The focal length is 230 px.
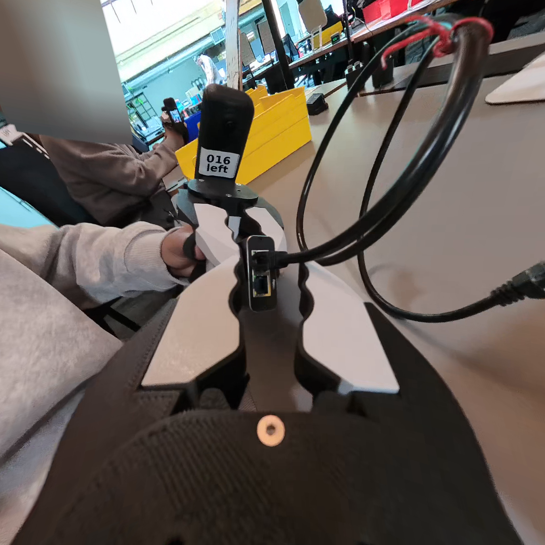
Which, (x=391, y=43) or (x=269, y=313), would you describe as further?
(x=269, y=313)

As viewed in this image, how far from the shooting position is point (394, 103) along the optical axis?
1.593 feet

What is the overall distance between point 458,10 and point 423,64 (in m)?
2.04

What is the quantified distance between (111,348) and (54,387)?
6.6cm

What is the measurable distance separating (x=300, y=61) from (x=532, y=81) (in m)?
2.90

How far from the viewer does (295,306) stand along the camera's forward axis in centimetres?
22.6

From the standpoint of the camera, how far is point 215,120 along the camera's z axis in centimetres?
20.6

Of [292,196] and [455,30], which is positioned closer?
[455,30]

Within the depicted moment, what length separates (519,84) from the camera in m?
0.33

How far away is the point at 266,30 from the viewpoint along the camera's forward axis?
3.11 m

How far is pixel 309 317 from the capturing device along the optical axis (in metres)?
0.09

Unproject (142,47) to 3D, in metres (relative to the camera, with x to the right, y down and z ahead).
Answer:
(-2.615, -4.515, 4.583)

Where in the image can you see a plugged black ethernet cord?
(328,248)

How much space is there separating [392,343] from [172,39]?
22.693 feet

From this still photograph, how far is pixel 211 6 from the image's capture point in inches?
179.97

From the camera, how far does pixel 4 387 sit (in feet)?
0.56

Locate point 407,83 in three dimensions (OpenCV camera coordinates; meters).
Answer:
(0.318, -0.444, 0.537)

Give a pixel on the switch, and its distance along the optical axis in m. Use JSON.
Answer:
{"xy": [262, 275], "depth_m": 0.149}

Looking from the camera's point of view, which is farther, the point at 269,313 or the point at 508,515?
the point at 269,313
